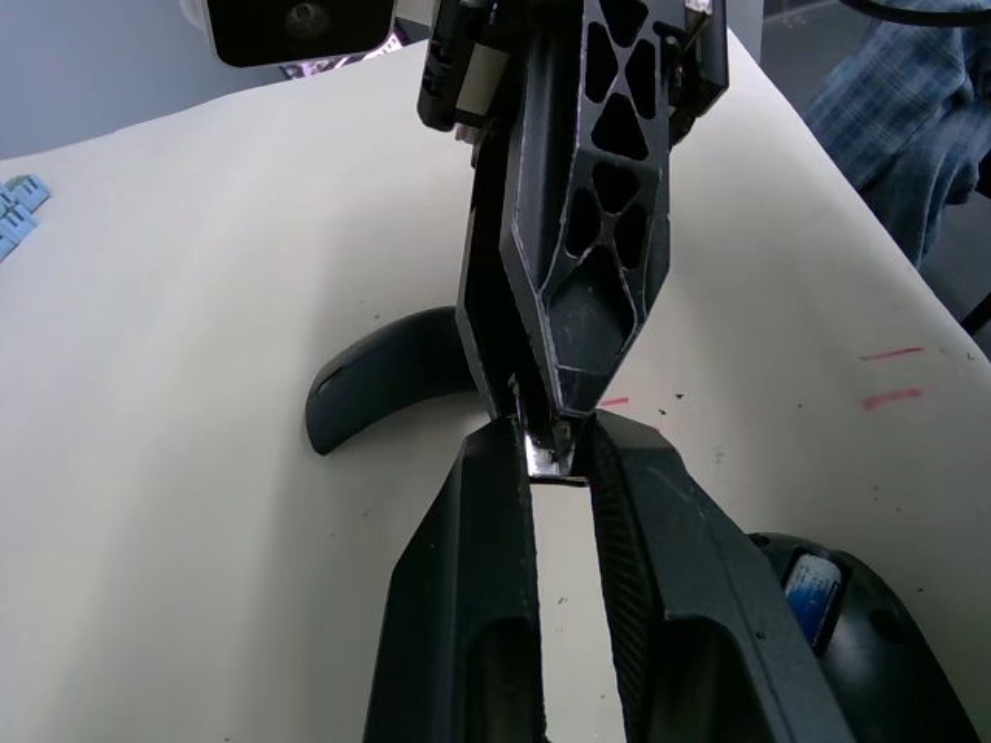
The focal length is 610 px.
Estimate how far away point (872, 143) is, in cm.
66.5
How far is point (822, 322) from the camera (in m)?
0.254
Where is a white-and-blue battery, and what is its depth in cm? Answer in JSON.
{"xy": [807, 585], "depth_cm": 16.2}
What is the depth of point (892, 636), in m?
0.153
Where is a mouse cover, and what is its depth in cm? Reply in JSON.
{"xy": [384, 381], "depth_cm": 25.1}
